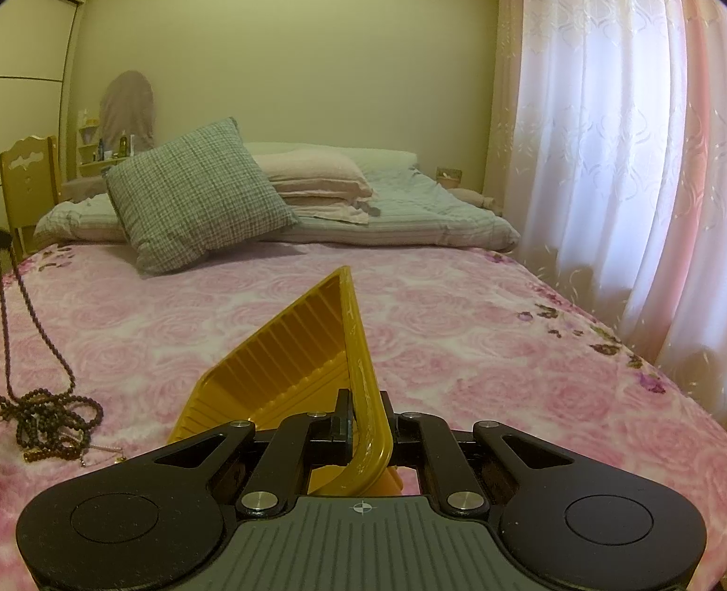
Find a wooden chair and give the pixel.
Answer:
[27,178]

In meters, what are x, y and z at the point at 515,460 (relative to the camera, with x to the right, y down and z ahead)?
(0.033, 0.035, 0.064)

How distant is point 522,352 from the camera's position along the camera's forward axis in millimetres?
492

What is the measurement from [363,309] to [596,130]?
1331 mm

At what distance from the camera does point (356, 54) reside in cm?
175.0

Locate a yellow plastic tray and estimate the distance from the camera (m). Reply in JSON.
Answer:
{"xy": [311, 347], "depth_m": 0.337}

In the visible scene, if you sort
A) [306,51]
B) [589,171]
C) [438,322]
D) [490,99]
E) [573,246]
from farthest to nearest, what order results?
1. [490,99]
2. [306,51]
3. [573,246]
4. [589,171]
5. [438,322]

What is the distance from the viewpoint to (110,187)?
2.318 feet

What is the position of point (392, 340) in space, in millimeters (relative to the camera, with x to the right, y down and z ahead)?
(43, 67, 526)

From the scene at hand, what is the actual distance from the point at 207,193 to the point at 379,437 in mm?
768

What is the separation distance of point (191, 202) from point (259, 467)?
2.518 ft

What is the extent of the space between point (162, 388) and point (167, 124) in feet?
6.62

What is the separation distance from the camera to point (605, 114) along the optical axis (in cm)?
105.9

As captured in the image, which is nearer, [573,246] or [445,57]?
[573,246]

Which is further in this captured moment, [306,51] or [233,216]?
[306,51]

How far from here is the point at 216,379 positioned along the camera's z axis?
0.34 metres

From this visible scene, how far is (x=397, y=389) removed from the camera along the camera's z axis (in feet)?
1.34

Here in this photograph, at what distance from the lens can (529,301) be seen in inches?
26.81

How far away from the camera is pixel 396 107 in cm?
192.9

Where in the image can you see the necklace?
(43, 413)
